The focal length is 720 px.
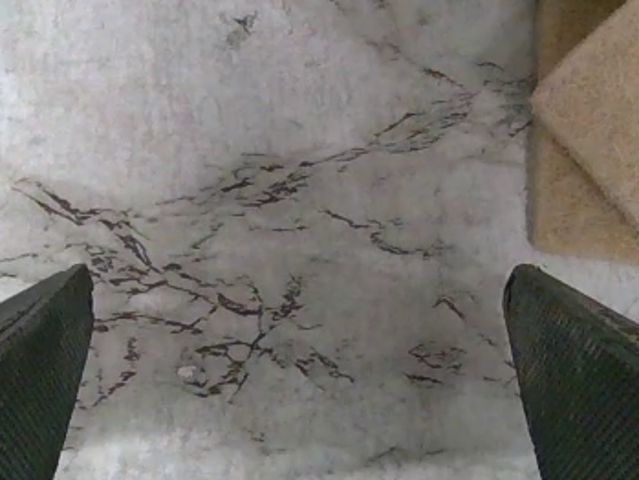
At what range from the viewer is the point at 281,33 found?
0.198 m

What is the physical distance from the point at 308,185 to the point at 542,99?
62 millimetres

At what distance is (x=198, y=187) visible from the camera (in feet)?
0.615

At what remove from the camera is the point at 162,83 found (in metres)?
0.193

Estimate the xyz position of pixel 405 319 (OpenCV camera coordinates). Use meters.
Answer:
(0.022, 0.020, 0.184)

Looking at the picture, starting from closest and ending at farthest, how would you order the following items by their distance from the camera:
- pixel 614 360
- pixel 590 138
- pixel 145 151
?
pixel 614 360 → pixel 590 138 → pixel 145 151

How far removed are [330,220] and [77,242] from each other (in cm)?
6.5

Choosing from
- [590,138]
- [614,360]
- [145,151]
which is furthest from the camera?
[145,151]

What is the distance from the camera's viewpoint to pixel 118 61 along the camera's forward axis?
193mm

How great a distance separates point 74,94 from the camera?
19.1 centimetres

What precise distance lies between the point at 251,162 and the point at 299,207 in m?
0.018

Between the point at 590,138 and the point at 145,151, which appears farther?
the point at 145,151

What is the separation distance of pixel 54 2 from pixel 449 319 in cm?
13.8

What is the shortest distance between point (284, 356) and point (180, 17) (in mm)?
97

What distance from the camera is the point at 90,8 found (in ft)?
0.644

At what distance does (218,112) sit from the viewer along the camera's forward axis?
0.631 feet

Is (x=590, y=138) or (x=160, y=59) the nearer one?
(x=590, y=138)

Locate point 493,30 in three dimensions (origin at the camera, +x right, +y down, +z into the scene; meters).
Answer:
(0.050, -0.060, 0.203)

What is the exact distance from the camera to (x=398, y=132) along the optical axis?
0.194 m

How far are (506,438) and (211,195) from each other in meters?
0.096

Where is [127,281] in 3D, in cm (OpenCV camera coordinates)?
(-4.8, 1.0, 18.1)

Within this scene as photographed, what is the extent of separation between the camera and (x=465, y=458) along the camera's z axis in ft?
0.583

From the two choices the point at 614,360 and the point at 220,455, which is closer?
the point at 614,360
